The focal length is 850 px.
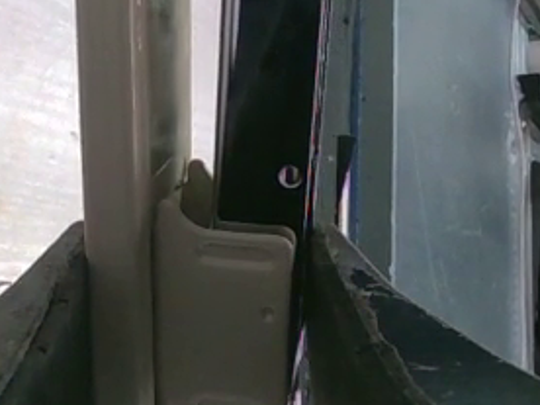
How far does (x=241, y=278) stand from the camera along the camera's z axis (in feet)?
0.419

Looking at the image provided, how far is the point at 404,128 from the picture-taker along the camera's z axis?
1.842 feet

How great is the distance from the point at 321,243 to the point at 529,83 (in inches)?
31.87

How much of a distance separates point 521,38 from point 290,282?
0.857 m

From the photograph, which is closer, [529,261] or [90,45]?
[90,45]

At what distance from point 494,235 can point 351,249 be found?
67.4 cm

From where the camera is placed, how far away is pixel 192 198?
128 millimetres

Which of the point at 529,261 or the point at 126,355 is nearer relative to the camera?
the point at 126,355

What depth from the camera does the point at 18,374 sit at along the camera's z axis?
0.082m

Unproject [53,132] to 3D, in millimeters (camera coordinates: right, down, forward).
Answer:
(-69, -23, 265)

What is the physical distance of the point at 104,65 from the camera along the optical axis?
4.36 inches

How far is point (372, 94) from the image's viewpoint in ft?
1.664

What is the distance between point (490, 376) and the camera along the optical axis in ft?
0.273

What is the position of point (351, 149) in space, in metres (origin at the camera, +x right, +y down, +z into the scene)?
(0.044, -0.030, 0.475)

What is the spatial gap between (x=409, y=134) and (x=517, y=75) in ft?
1.179

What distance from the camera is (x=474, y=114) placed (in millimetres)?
726

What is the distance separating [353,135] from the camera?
48.0 cm

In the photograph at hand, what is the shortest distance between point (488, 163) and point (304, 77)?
0.676 meters

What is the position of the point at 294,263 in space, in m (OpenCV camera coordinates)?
(0.003, 0.009, 0.128)

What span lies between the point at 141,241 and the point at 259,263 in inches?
0.70
